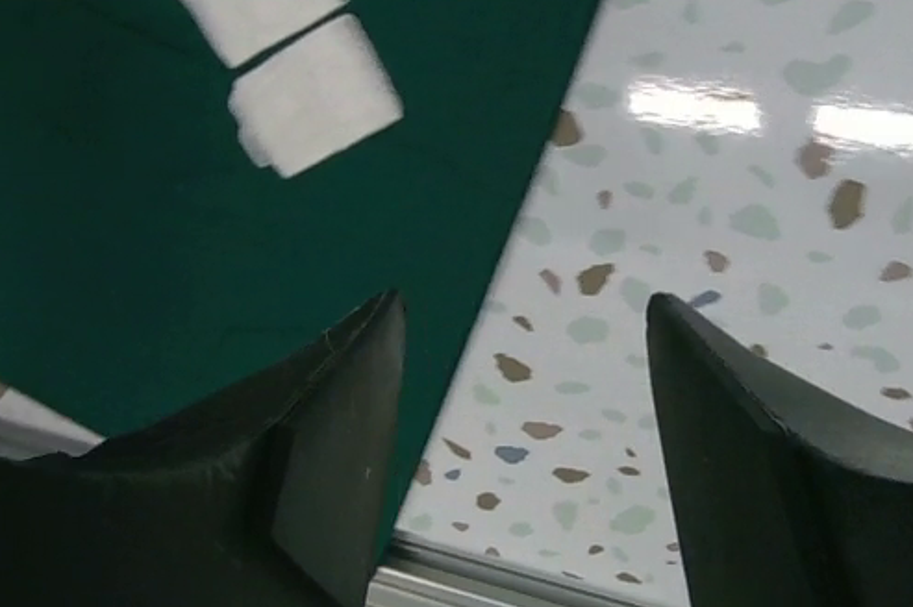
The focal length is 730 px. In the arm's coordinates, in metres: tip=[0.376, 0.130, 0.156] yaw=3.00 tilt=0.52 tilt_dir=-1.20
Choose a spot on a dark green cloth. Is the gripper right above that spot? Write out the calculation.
Dark green cloth: pixel (119, 265)
Going straight down, the gripper lands at: (631, 113)
Error right in the picture ~ -0.277 m
Error up in the picture ~ -0.109 m
Picture right, in the arm's axes = (cos(yaw), sin(yaw)) = (cos(3.00), sin(3.00)) = (-0.990, 0.141)
Picture up, in the arm's axes = (-sin(yaw), cos(yaw)) = (-0.141, -0.990)
Move = error right * picture right + error up * picture up = -0.277 * (-0.990, 0.141) + (-0.109) * (-0.141, -0.990) = (0.290, 0.069) m
Target = tip + move = (0.376, 0.130) + (0.290, 0.069) = (0.666, 0.199) m
Distance to move = sqrt(0.290**2 + 0.069**2) = 0.298 m
Lined up (within 0.02 m)? 0.298 >= 0.02, so no
